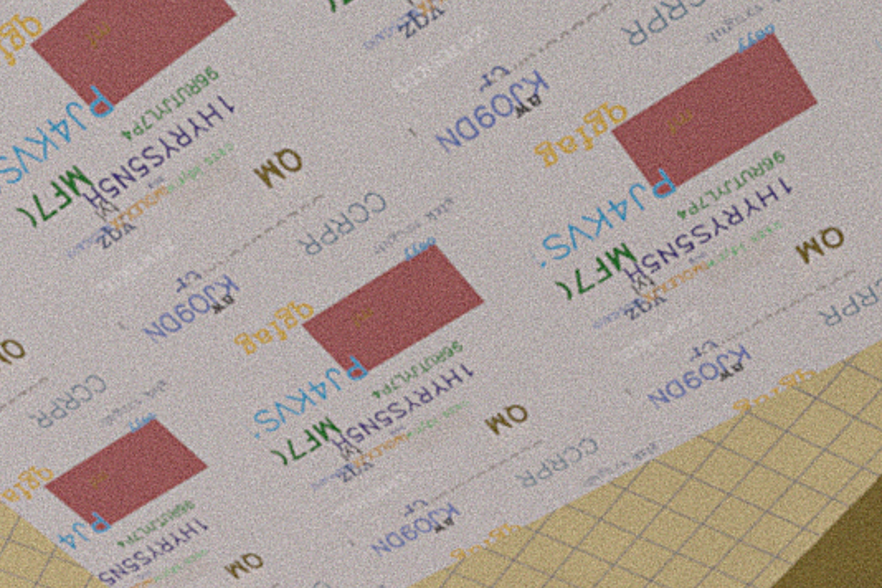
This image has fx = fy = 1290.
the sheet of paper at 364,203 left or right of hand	Left
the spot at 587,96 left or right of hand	Right
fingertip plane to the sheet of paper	11.9 cm
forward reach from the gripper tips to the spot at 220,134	11.9 cm
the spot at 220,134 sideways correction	Left 4.0 cm
